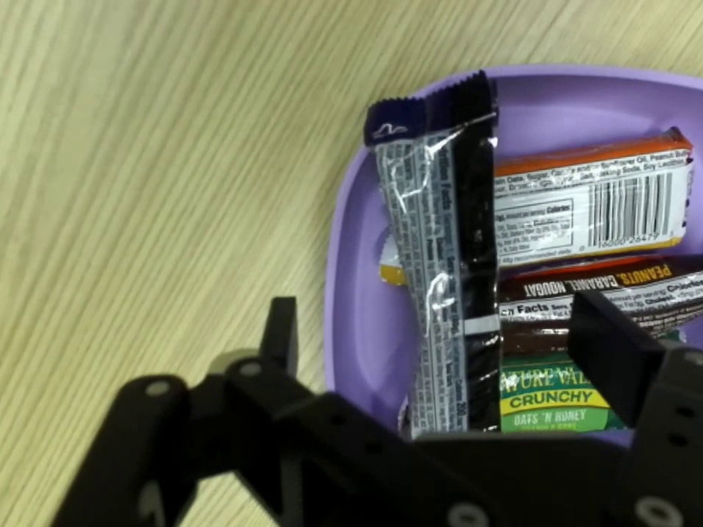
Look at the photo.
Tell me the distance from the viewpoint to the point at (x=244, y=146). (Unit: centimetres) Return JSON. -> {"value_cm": 21.6}
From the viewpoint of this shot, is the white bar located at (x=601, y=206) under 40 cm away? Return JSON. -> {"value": true}
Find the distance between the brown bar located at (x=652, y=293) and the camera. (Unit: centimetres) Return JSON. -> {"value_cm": 21.8}
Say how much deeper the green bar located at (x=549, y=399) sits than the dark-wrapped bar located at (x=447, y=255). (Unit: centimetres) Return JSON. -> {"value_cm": 4.3}
